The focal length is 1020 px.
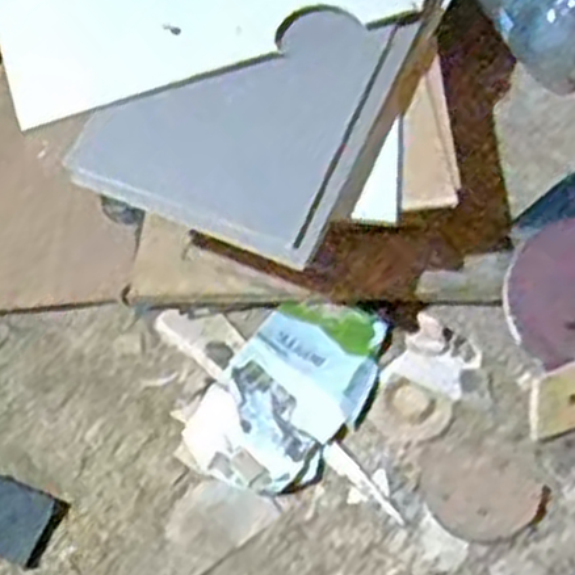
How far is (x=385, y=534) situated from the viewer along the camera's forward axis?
600 millimetres

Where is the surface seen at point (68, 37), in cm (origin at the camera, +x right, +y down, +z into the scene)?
(-12.9, -14.7, 58.6)

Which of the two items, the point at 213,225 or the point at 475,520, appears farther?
the point at 475,520

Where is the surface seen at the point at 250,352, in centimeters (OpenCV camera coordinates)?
(-2.3, 3.8, 62.9)

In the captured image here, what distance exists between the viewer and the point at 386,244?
654 millimetres

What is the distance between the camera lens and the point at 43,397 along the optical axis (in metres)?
0.648

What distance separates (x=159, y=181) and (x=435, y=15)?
0.199 m

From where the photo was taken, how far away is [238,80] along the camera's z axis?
56.1 cm

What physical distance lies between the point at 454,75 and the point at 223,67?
181 millimetres

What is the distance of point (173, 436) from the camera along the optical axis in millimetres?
630

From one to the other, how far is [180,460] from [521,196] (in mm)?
274

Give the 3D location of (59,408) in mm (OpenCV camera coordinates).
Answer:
(-141, 74, 644)

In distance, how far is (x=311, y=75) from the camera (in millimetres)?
559

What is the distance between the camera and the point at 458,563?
59.1 centimetres

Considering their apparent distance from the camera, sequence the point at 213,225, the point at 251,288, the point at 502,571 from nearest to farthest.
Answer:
the point at 213,225 < the point at 502,571 < the point at 251,288

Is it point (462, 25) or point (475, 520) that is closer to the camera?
point (475, 520)

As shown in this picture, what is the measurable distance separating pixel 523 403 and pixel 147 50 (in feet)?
0.997

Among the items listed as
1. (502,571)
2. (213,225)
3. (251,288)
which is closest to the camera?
(213,225)

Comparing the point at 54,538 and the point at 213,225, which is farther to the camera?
the point at 54,538

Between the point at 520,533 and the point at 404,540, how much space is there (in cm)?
6.3

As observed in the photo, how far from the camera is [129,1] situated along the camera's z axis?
597 millimetres

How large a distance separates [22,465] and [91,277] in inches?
5.02

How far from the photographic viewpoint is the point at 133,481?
619 millimetres
